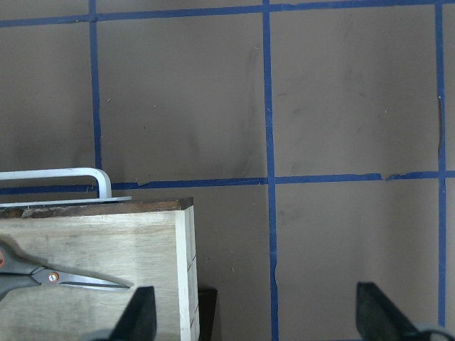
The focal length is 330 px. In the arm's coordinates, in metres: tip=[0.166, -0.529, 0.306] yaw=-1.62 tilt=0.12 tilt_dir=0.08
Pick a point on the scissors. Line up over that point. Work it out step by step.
Scissors: pixel (19, 273)
Going straight down, the gripper lands at: (243, 215)
Gap right in the picture: about -0.238 m
Gap up in the picture: about -0.041 m
Picture right, in the arm's axes = (cos(yaw), sin(yaw)) = (cos(-1.62), sin(-1.62)) = (-0.049, -0.999)
Picture up, in the arm's axes = (-sin(yaw), cos(yaw)) = (0.999, -0.049)
Move = gap right * picture right + gap up * picture up = -0.238 * (-0.049, -0.999) + (-0.041) * (0.999, -0.049) = (-0.029, 0.240) m
Target = tip + move = (0.166, -0.529) + (-0.029, 0.240) = (0.137, -0.289) m
Distance to move = sqrt((-0.029)^2 + 0.240^2) = 0.242 m
Already lined up (within 0.02 m)? 0.242 >= 0.02, so no
